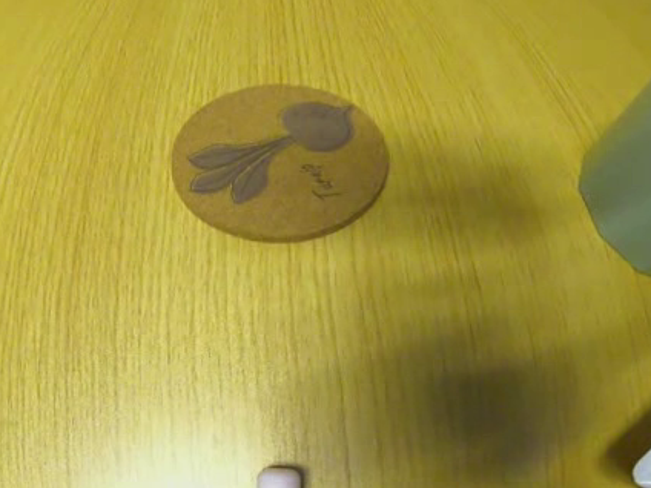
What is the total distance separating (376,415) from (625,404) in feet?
0.339

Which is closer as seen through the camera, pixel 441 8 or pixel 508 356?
pixel 508 356

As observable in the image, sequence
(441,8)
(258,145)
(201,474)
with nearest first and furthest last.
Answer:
1. (201,474)
2. (258,145)
3. (441,8)

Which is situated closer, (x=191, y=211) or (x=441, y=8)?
(x=191, y=211)

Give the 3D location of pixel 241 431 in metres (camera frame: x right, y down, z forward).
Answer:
(-0.025, 0.064, 0.137)

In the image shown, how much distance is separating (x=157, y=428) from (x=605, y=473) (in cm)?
16.2

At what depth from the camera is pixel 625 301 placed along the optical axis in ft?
0.590

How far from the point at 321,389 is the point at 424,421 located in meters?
0.036

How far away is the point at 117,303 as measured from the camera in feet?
0.494

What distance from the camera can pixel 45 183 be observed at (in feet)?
0.560

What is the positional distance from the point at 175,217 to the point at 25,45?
6.61 inches

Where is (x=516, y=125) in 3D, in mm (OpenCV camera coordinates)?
(91, -69, 221)

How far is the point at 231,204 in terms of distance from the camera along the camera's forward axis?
0.558 feet

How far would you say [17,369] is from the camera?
0.449 feet

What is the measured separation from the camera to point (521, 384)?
15.5cm

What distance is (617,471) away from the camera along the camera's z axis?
144 mm

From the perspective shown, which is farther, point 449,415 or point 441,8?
point 441,8

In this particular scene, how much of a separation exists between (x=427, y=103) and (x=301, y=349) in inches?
5.45

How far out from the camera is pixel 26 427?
0.422 ft

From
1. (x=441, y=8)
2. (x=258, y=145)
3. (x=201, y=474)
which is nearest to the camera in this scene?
(x=201, y=474)

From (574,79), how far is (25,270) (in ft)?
1.002

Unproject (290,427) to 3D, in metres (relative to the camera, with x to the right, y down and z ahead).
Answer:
(-0.010, 0.063, 0.140)

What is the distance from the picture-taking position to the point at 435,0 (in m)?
0.276
